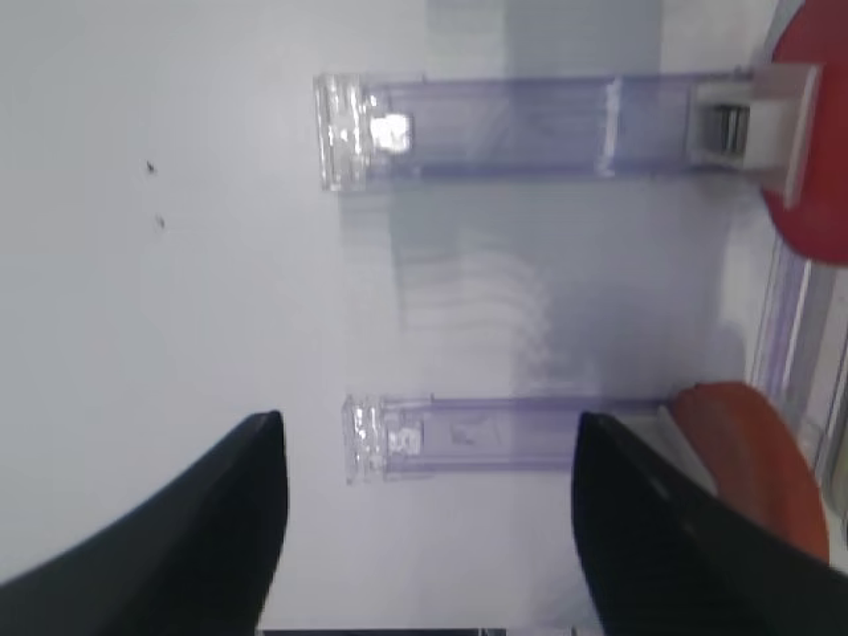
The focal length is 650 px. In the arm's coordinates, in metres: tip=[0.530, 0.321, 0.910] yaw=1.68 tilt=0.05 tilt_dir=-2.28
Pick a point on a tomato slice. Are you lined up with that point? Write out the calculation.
Tomato slice: at (811, 199)
Spot straight below the gripper: (437, 250)
Error right in the image: about 0.106 m
Error up in the image: about 0.030 m
Image right, in the arm's axes = (cos(yaw), sin(yaw)) = (cos(1.68), sin(1.68)) = (-0.109, 0.994)
Image up, in the arm's axes = (-sin(yaw), cos(yaw)) = (-0.994, -0.109)
Move = error right * image right + error up * image up = 0.106 * (-0.109, 0.994) + 0.030 * (-0.994, -0.109) = (-0.041, 0.102) m
Goal = tip + move = (0.530, 0.321) + (-0.041, 0.102) = (0.489, 0.423) m
Length of the move = sqrt((-0.041)^2 + 0.102^2) = 0.110 m
Lined up (within 0.02 m)? 0.110 >= 0.02, so no
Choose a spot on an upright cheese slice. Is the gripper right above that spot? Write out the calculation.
Upright cheese slice: at (749, 457)
Spot straight below the gripper: (437, 250)
Error right in the image: about 0.091 m
Error up in the image: about -0.042 m
Image right, in the arm's axes = (cos(yaw), sin(yaw)) = (cos(1.68), sin(1.68)) = (-0.109, 0.994)
Image up, in the arm's axes = (-sin(yaw), cos(yaw)) = (-0.994, -0.109)
Move = error right * image right + error up * image up = 0.091 * (-0.109, 0.994) + (-0.042) * (-0.994, -0.109) = (0.032, 0.095) m
Goal = tip + move = (0.530, 0.321) + (0.032, 0.095) = (0.562, 0.416) m
Length of the move = sqrt(0.032^2 + 0.095^2) = 0.100 m
Lined up (within 0.02 m)? 0.100 >= 0.02, so no
